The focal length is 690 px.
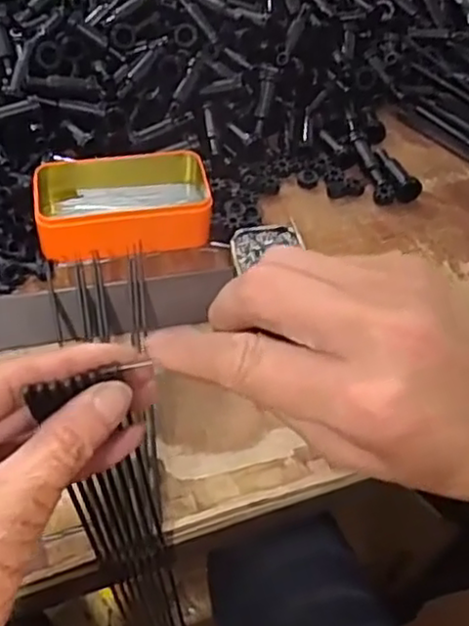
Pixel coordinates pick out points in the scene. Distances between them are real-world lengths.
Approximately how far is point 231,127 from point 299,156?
7.0cm

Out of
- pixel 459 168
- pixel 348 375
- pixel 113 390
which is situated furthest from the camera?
pixel 459 168

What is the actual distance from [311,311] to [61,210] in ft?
1.381

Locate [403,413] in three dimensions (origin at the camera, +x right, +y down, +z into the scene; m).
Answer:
(0.049, 0.029, 0.208)

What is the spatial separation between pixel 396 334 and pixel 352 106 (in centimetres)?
52.6

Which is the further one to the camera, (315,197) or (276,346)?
(315,197)

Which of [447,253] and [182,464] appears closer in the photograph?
[182,464]

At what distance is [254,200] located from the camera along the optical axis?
612mm

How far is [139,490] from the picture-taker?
447 mm

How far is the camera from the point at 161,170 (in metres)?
0.604

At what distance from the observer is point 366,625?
1.535 ft

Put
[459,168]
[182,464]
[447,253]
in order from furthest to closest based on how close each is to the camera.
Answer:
[459,168] > [447,253] > [182,464]

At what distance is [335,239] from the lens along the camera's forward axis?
59.7 centimetres

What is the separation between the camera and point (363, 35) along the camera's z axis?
712mm

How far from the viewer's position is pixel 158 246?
22.56 inches

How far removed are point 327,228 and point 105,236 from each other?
19.5 cm

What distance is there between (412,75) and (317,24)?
0.372 ft

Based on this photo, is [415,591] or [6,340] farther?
[415,591]

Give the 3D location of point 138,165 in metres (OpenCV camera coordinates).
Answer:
(-0.086, -0.131, 0.601)

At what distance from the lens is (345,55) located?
2.291ft

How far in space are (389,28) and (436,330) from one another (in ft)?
2.032

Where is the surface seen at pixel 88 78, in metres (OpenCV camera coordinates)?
(-0.137, -0.220, 0.625)

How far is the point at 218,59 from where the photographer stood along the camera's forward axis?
647mm
